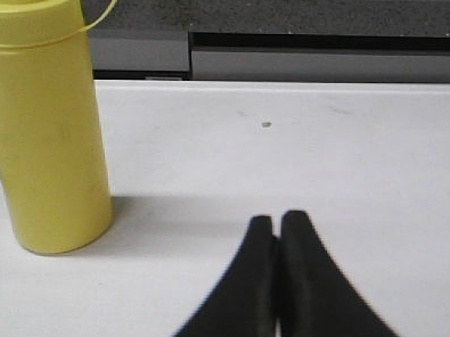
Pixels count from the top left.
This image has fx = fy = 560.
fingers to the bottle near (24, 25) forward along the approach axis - 18.8 centimetres.
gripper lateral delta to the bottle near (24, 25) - Left: 13.5 centimetres.
